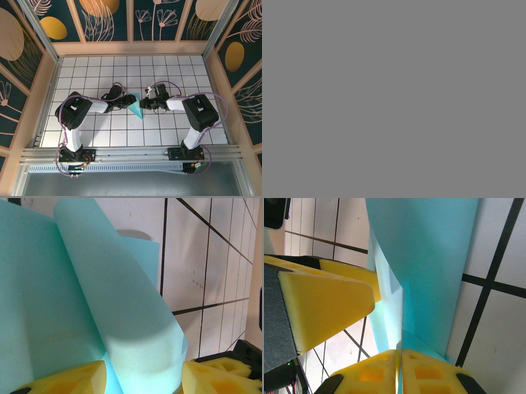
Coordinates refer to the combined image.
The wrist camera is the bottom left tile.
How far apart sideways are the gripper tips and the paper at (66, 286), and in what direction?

Left by 3.5 cm.

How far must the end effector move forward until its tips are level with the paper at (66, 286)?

0.6 cm.

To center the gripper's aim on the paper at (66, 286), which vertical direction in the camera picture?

Up.

